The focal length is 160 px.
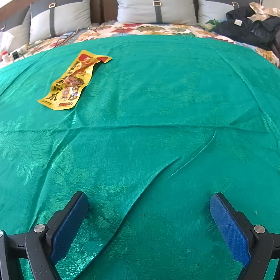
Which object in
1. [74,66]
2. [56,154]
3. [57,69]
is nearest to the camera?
[56,154]

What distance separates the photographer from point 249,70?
0.869ft

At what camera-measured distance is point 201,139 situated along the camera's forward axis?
0.148 metres

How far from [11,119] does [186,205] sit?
259 mm

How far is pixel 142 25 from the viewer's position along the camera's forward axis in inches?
33.65

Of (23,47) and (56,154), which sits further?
(23,47)

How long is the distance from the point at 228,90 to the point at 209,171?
145 millimetres

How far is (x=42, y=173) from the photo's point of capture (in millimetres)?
132

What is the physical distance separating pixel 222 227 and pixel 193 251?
27 mm

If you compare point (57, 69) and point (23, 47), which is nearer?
point (57, 69)

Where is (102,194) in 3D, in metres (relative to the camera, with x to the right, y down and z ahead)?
(-0.029, 0.041, 0.118)

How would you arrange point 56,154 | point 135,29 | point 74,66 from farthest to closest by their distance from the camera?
point 135,29, point 74,66, point 56,154

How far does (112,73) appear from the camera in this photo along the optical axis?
0.244 m

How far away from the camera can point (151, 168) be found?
0.131 m

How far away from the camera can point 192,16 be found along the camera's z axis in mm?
881

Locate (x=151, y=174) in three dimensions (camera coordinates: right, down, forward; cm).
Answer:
(0.9, 2.7, 12.7)

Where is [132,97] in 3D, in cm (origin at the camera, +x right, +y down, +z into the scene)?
(-1.0, -5.2, 19.6)

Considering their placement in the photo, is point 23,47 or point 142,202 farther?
point 23,47

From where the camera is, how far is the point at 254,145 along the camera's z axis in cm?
13.9

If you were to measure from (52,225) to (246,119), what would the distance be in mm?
209

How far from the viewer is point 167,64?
259mm

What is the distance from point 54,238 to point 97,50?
379mm

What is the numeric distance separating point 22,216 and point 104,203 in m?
0.079
